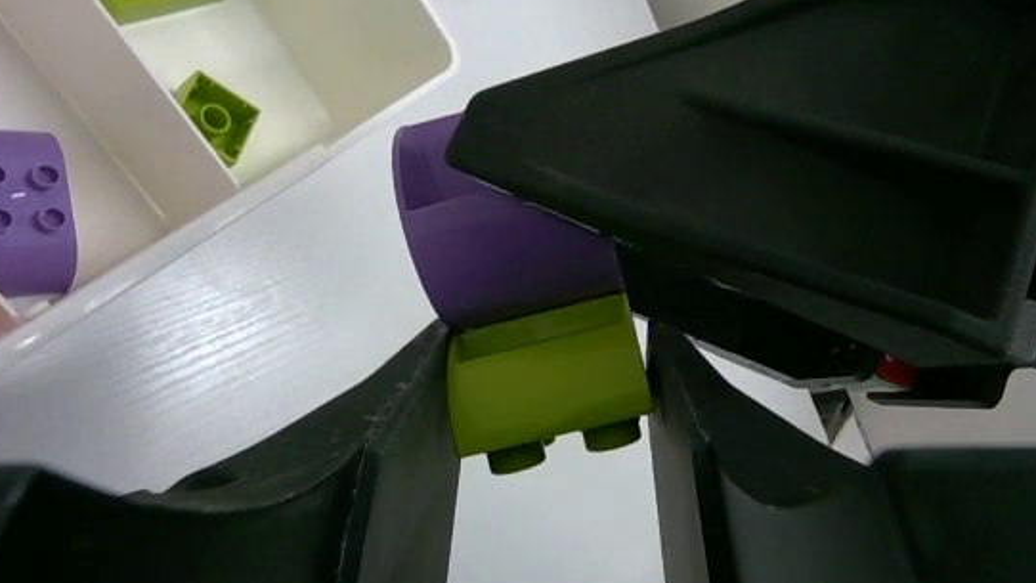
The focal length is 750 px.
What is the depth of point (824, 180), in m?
0.110
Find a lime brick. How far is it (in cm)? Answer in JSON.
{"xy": [224, 115], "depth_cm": 33.5}
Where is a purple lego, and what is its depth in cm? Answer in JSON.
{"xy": [23, 239], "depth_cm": 26.2}
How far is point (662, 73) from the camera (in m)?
0.114
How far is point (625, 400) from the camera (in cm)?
12.6
